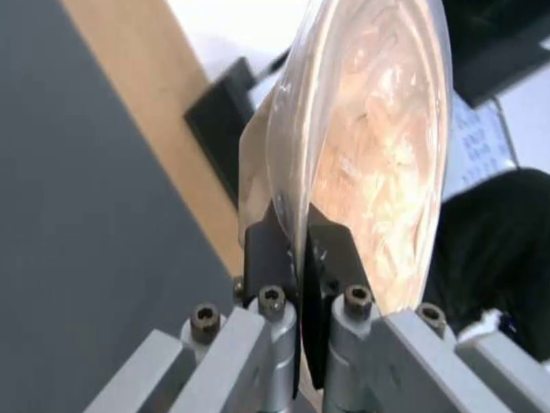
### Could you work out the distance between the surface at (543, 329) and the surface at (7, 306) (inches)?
roughly 52.5 inches

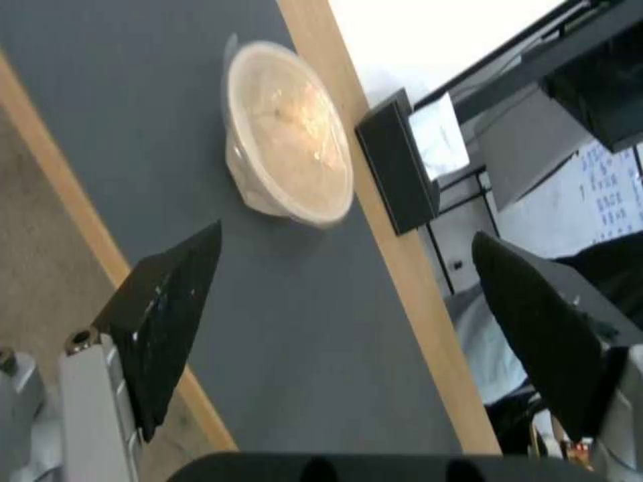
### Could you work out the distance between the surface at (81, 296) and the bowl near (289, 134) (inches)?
roughly 32.2 inches

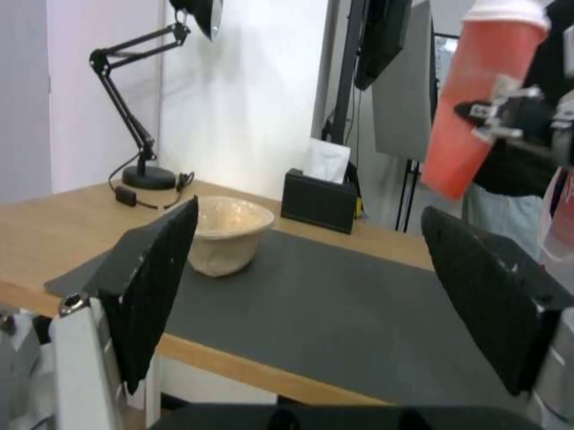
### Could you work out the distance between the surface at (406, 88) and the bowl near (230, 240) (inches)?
roughly 68.0 inches

